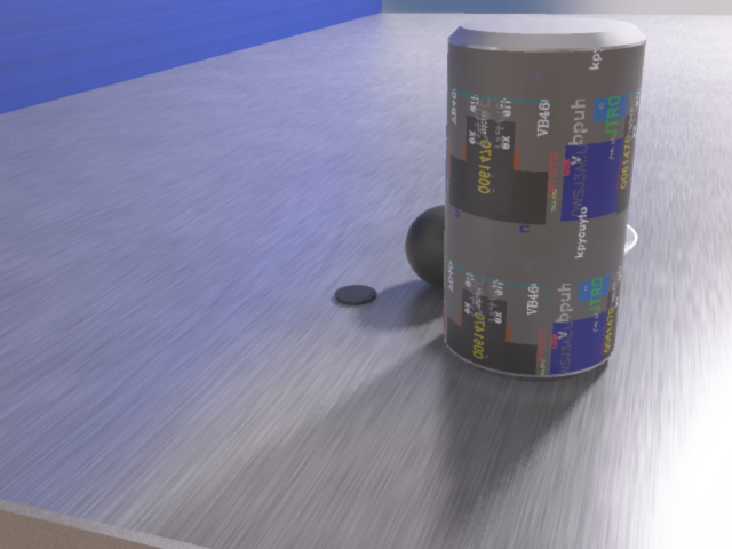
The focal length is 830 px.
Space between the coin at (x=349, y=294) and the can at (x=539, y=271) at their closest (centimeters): 4.3
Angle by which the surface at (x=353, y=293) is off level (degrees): 0
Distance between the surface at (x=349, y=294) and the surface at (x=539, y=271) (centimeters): 11.4
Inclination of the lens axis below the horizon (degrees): 22
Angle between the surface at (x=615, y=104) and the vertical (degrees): 0
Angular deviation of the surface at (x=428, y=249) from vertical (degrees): 13
